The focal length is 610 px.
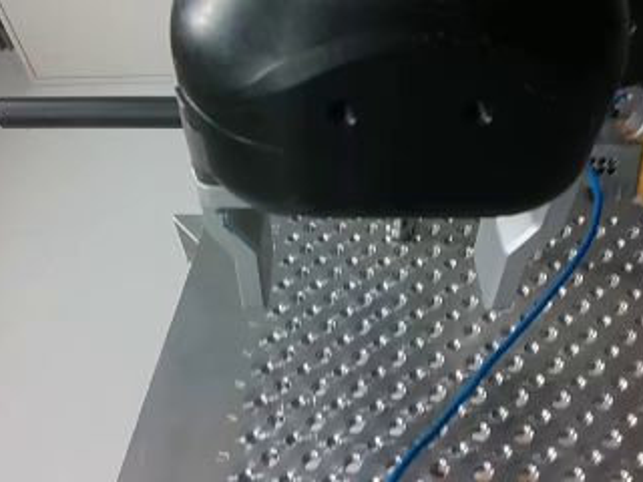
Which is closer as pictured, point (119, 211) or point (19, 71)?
point (119, 211)

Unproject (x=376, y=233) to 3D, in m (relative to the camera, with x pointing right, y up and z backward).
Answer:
(0.036, 0.005, -0.395)

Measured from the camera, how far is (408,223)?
38.9cm

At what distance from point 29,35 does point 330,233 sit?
1746 mm

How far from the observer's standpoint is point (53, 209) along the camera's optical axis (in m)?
1.559

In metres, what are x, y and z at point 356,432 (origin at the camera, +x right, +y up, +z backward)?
(0.017, -0.094, -0.298)

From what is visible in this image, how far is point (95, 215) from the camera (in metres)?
1.530

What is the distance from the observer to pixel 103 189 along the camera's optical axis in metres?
1.592

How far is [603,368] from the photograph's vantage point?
1.019 ft

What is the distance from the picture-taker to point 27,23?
5.817 ft

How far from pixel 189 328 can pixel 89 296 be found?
1098 millimetres

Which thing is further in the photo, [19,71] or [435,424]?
[19,71]

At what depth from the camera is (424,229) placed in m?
0.394

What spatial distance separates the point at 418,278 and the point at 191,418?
0.152m

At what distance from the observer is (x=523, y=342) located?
0.326 m

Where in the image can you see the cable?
(523, 324)

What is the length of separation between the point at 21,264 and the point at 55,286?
123mm

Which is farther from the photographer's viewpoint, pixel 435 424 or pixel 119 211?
pixel 119 211
